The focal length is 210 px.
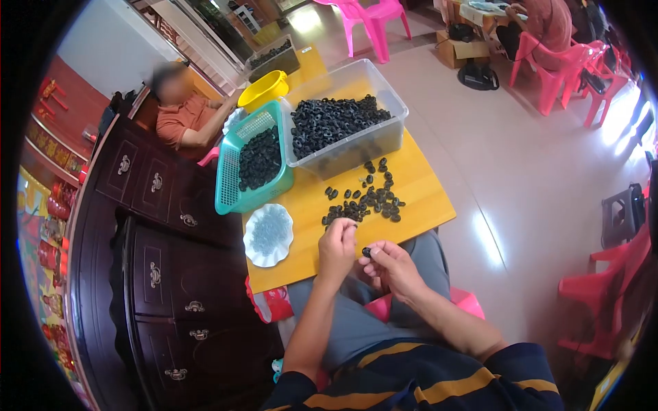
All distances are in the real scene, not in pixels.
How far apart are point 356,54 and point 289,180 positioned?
1.578 meters

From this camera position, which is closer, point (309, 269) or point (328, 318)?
point (328, 318)

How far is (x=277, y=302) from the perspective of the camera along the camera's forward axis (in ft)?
2.908

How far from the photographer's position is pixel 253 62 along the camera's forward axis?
36.56 inches

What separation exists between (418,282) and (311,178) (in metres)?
0.413

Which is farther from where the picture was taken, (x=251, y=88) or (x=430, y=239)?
(x=251, y=88)

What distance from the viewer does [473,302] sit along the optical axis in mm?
354

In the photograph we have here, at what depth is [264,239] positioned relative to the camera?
1.912 feet

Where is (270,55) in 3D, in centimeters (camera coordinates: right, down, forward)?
(-39.9, -82.3, 88.6)

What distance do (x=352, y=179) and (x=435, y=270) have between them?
0.316m

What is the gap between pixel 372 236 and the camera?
483 millimetres

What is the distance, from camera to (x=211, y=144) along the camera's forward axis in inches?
35.98

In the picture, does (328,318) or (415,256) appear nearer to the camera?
(328,318)

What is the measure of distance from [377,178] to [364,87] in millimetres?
375

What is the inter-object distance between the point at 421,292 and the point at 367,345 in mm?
242

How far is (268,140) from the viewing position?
0.716 meters

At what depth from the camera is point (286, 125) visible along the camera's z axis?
0.517 meters

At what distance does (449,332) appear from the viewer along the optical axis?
0.971 feet

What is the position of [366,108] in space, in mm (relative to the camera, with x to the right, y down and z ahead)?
(73, -307, 613)

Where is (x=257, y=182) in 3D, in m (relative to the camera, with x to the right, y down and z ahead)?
(-0.291, -0.083, 0.671)

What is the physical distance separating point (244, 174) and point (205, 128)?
0.428 metres

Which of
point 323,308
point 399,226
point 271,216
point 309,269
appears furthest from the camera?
point 271,216

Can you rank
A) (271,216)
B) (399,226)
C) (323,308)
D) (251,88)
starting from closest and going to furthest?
(323,308) → (399,226) → (271,216) → (251,88)
